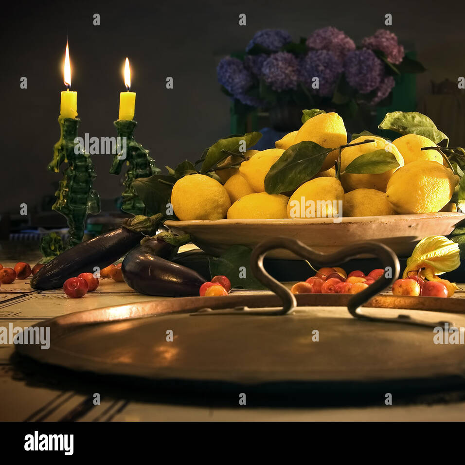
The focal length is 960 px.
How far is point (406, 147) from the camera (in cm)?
107.9
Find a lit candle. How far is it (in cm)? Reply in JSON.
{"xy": [67, 93], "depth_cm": 122.2}
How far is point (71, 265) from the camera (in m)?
1.048
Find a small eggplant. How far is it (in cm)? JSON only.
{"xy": [95, 252], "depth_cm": 106.1}
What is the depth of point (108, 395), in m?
0.604
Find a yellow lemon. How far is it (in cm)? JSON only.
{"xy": [421, 187], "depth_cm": 97.7}
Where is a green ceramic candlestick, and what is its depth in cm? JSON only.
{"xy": [73, 180], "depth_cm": 119.0}
